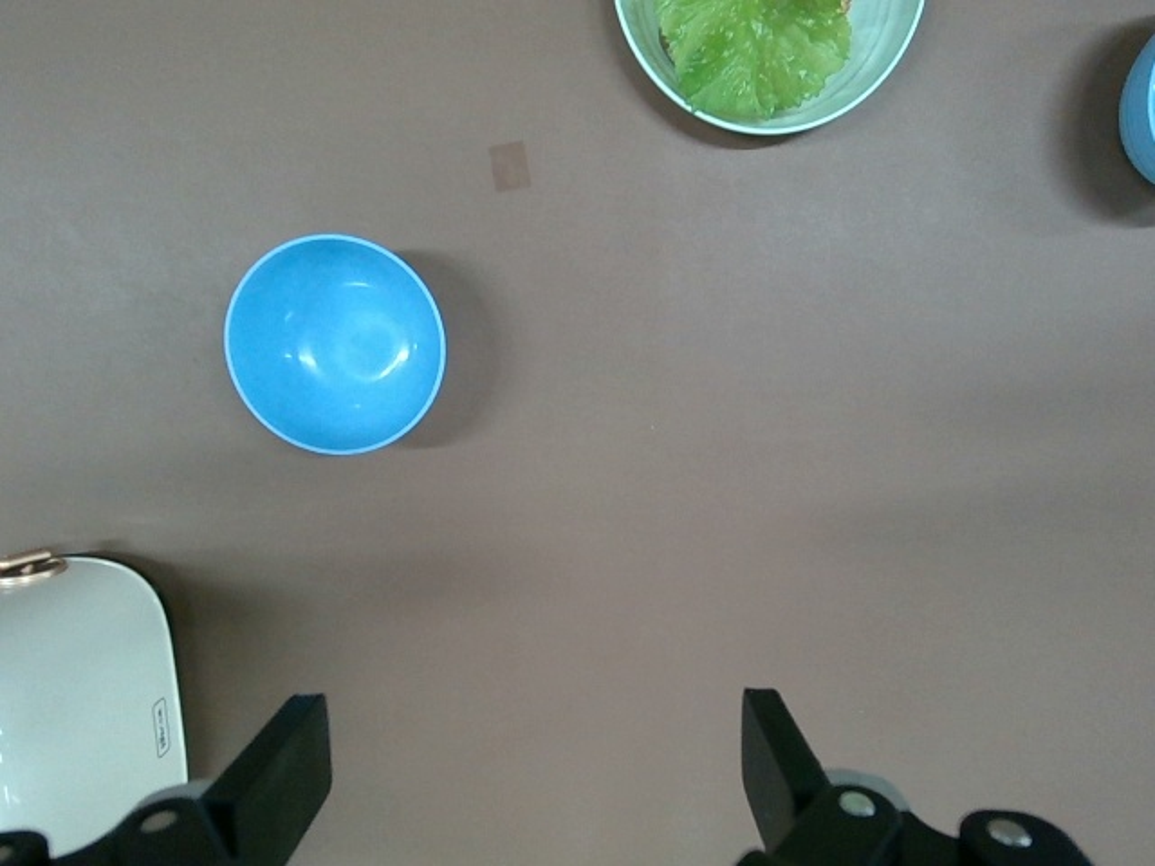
Input: Edge to edge, how wide is the blue bowl at x=334, y=332?
Output: 132 mm
